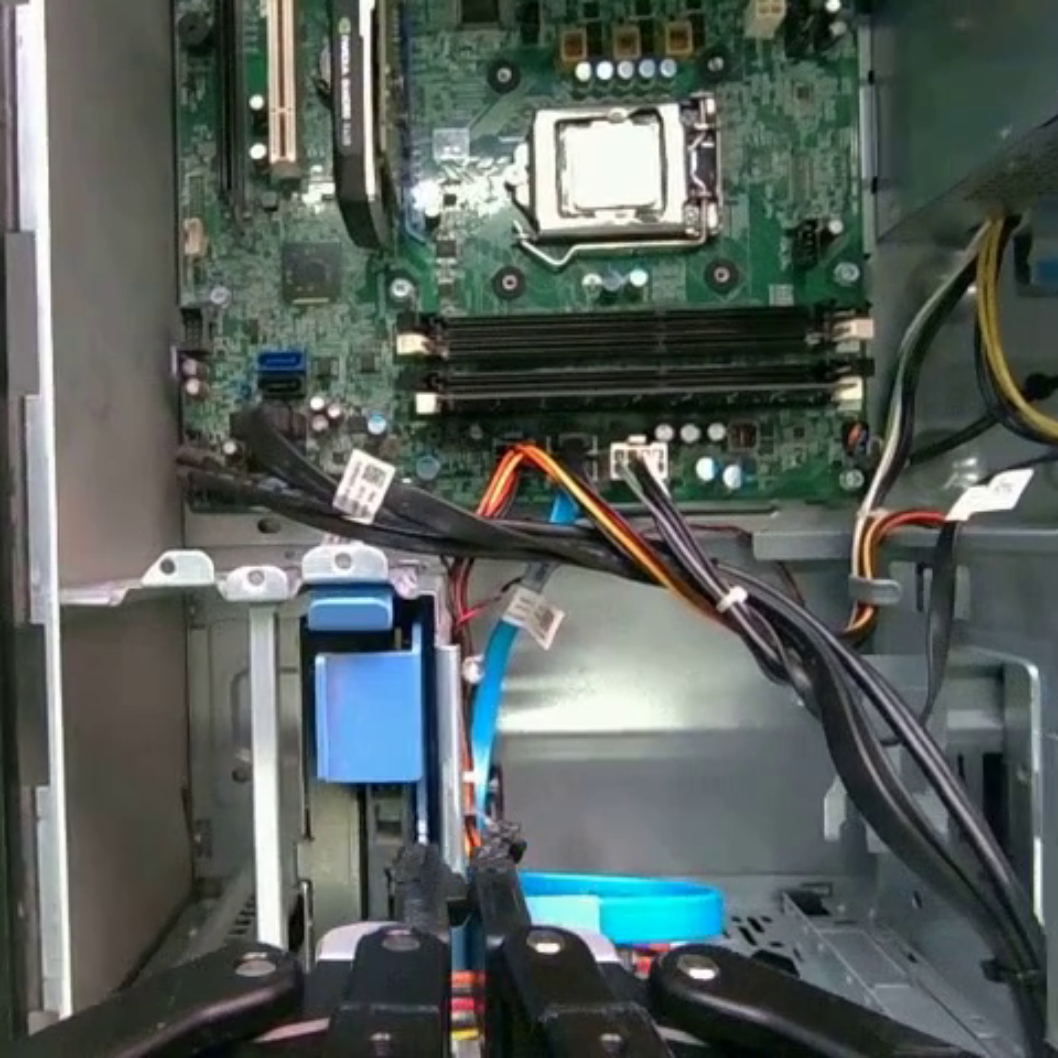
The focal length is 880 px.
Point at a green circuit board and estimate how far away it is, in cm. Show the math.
Pixel: (274, 276)
Endpoints: (181, 251), (862, 251)
Apparent size = 862 - 181 = 681 px
Actual size ≈ 24.2 cm
Depth = focal length * actual size / apparent size = 880 * 24.2 / 681 = 31.3 cm
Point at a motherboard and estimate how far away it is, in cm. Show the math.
Pixel: (479, 225)
Endpoints: (181, 251), (862, 251)
Apparent size = 862 - 181 = 681 px
Actual size ≈ 24.2 cm
Depth = focal length * actual size / apparent size = 880 * 24.2 / 681 = 31.3 cm
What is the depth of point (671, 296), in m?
0.308
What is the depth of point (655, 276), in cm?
30.8
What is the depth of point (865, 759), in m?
0.211
